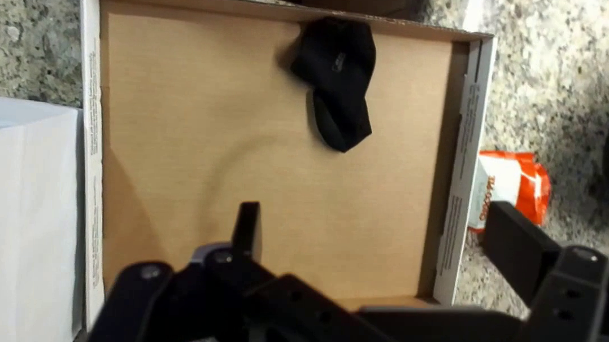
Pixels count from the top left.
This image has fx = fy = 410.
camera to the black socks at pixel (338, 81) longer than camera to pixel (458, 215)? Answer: no
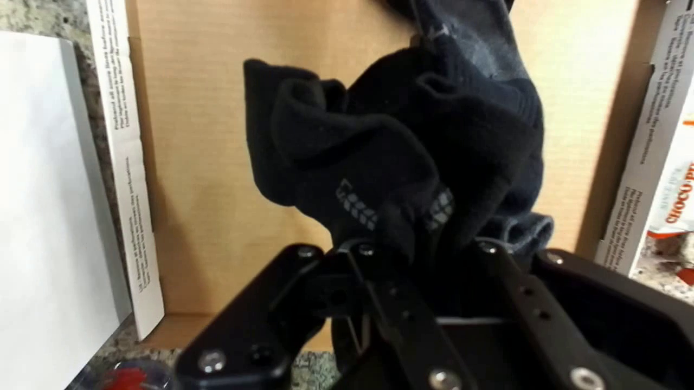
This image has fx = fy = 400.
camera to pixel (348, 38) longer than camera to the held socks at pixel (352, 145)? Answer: yes
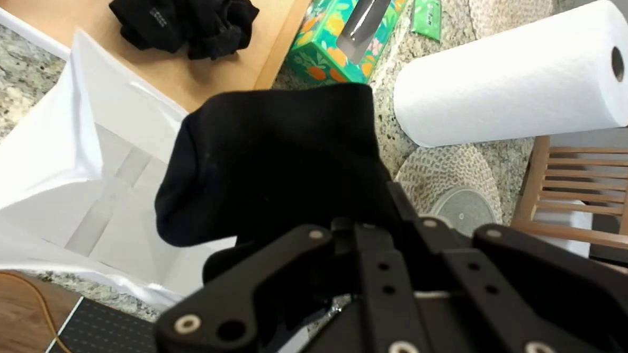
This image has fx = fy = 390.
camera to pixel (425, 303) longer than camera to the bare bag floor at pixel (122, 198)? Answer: no
